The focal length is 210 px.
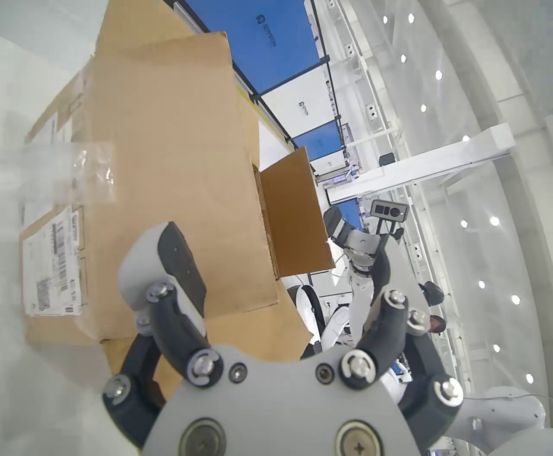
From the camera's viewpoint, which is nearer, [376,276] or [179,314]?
[179,314]

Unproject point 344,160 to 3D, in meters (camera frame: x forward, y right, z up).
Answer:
(5.419, 1.642, 1.782)

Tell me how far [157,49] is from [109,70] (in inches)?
1.73

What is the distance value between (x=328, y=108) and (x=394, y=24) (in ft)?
16.340

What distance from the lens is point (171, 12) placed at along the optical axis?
0.764 feet

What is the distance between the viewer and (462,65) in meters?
4.356

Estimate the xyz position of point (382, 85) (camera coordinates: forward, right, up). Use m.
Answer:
(5.820, 2.902, 4.155)

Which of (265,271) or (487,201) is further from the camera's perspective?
(487,201)

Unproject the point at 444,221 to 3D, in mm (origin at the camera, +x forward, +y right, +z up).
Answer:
(6012, 4851, 187)

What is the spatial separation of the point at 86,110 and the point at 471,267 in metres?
7.823

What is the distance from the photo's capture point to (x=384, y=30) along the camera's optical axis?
5.612 meters

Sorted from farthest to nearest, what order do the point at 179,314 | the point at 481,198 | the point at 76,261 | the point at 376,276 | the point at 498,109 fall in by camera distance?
the point at 481,198 → the point at 498,109 → the point at 76,261 → the point at 376,276 → the point at 179,314

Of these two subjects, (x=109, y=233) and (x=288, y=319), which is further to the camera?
(x=288, y=319)

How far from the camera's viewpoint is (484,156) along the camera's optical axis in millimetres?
4390

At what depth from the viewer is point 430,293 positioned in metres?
1.706

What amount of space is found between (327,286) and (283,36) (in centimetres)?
323.5

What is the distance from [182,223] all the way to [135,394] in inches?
4.31

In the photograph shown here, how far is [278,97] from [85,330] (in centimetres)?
354.3

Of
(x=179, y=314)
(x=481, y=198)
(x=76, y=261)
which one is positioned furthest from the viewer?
(x=481, y=198)

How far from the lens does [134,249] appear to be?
3.36 inches

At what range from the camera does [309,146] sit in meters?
4.615

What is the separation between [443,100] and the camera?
4933mm

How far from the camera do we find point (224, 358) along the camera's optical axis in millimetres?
63
